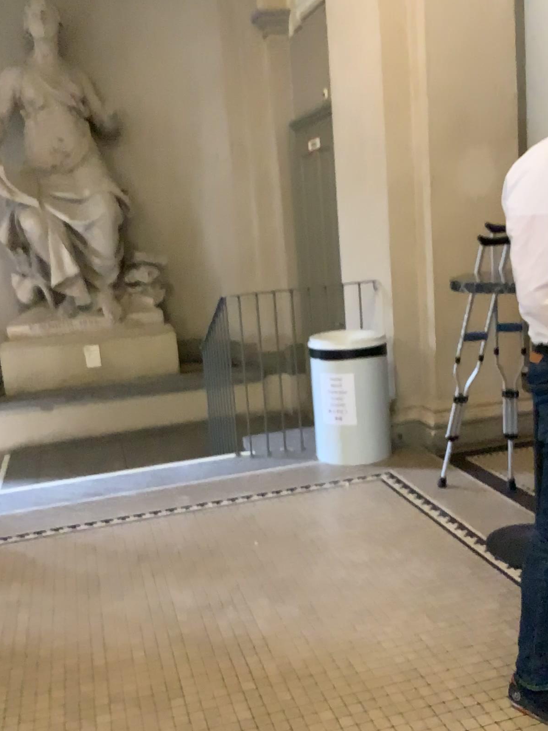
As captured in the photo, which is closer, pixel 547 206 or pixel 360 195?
pixel 547 206

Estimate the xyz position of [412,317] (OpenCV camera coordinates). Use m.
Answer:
(0.81, -0.28, 4.33)

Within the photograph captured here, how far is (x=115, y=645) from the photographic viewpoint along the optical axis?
253 cm

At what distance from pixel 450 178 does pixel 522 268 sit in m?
2.59

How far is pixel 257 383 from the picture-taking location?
4.54 m

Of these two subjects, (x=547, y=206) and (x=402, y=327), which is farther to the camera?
(x=402, y=327)

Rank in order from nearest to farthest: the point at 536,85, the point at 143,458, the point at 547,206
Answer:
1. the point at 547,206
2. the point at 536,85
3. the point at 143,458

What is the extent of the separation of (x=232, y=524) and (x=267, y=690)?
4.33 feet

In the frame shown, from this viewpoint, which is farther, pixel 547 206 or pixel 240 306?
pixel 240 306

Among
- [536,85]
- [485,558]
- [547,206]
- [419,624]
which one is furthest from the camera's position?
[536,85]

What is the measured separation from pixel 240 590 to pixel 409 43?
121 inches

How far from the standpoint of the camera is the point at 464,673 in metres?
2.24

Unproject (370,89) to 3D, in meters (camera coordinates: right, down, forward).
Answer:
(0.55, -1.57, 4.21)

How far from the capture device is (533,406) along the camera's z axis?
1911 millimetres

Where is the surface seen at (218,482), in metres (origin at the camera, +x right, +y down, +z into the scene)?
(-0.30, 0.64, 4.03)

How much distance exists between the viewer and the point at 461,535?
316cm

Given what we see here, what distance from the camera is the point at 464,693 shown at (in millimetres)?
2145

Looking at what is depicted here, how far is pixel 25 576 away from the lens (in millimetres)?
3087

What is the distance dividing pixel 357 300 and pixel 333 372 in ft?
1.90

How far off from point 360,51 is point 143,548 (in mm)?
2990

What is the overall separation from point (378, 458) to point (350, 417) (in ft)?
0.99

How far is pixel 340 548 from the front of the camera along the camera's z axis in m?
3.16

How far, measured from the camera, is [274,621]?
2610 millimetres
